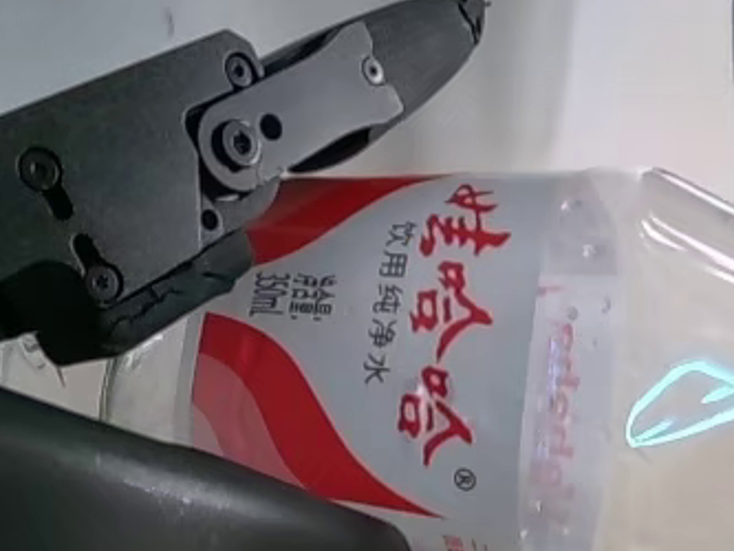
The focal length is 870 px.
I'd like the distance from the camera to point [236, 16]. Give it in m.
I'd estimate 0.185 m.

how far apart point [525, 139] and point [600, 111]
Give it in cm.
Straight line: 4.2 cm.

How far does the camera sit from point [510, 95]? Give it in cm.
I'd estimate 27.0 cm.

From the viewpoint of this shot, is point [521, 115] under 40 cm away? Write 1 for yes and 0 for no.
1

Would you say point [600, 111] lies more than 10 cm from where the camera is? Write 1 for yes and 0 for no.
1

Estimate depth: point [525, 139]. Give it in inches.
Point [525, 139] sits about 11.3 in away.

